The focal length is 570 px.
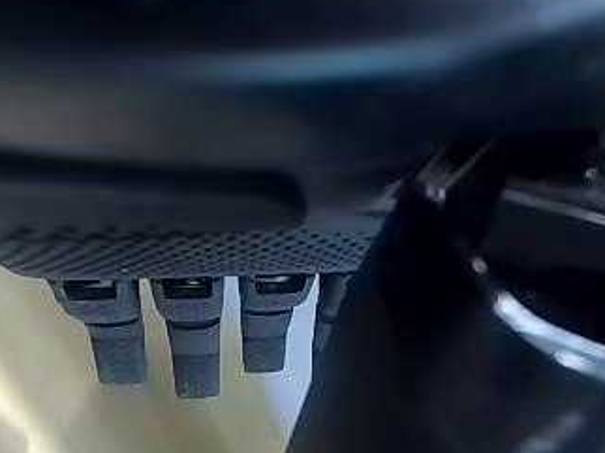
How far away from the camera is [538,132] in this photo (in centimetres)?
6.5

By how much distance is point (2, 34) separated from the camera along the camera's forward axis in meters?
0.051

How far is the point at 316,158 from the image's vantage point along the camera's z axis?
6.5 centimetres

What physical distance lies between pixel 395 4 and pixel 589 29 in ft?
0.058

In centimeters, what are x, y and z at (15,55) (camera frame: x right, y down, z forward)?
(-2.5, -1.5, 5.2)

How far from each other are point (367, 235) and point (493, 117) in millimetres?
25

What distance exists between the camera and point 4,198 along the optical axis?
2.40 inches

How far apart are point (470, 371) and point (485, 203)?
0.018 m

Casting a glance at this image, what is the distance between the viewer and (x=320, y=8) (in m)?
0.054

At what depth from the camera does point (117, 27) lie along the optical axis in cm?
5.3

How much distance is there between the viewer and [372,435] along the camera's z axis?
0.069 m

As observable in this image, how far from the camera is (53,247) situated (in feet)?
0.252

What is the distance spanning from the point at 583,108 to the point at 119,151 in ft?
0.155

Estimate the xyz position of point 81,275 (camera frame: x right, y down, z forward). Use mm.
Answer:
(-36, 8, 90)

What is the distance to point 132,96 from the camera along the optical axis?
5.6cm

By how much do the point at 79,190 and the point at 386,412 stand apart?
0.143 ft

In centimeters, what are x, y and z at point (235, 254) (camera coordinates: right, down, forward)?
(-1.0, 0.4, 8.8)

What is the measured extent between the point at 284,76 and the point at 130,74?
0.56 inches
